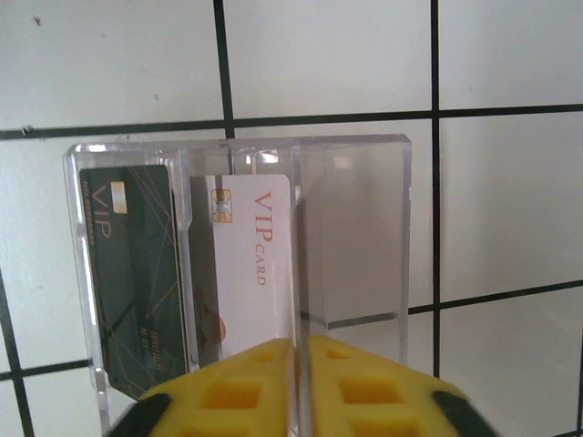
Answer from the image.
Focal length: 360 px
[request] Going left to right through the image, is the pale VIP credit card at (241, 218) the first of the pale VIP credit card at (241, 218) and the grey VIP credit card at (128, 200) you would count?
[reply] no
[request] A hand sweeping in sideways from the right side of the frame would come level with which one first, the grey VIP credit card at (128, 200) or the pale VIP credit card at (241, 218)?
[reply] the pale VIP credit card
